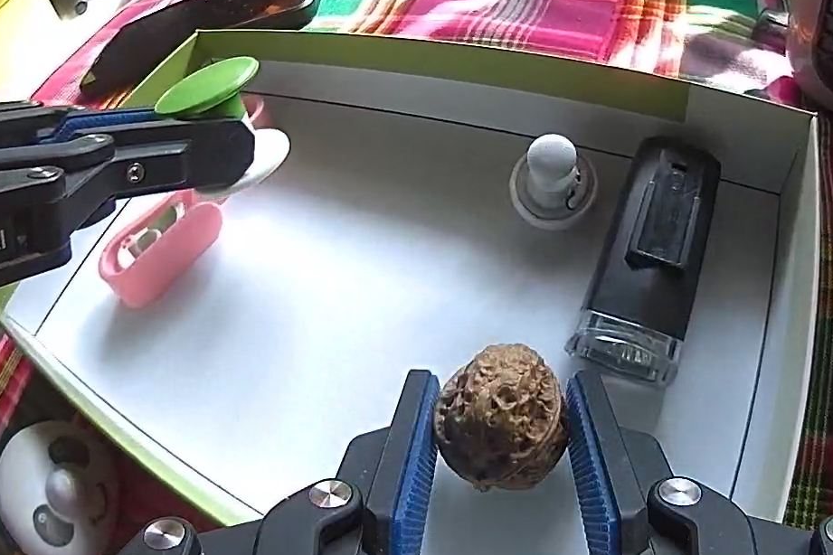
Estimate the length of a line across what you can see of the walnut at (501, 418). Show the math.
True size ≈ 3.0 cm
Opposite edges: (501, 344), (501, 489)
Size in pixels = 489 - 344 = 145 px
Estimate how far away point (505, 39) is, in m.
0.225
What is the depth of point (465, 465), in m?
0.106
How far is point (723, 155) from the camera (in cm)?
15.7
